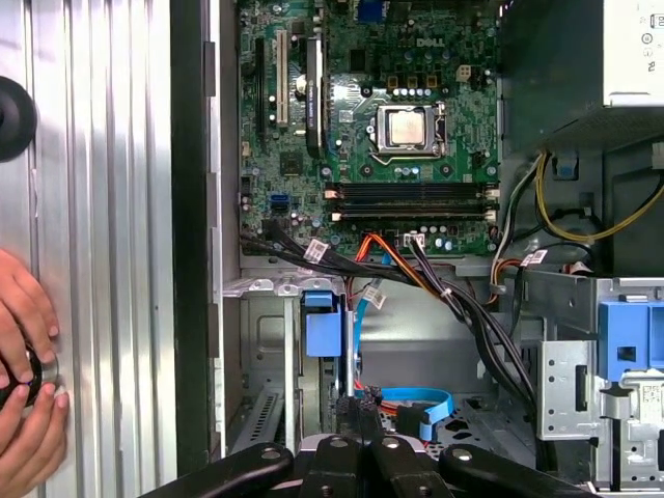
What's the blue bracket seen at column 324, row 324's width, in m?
0.022 meters
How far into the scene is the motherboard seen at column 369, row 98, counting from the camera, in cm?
38.5 centimeters
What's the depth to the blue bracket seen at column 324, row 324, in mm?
250 millimeters
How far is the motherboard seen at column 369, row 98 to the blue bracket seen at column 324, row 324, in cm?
23.6 centimeters
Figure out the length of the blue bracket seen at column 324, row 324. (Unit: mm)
40 millimeters
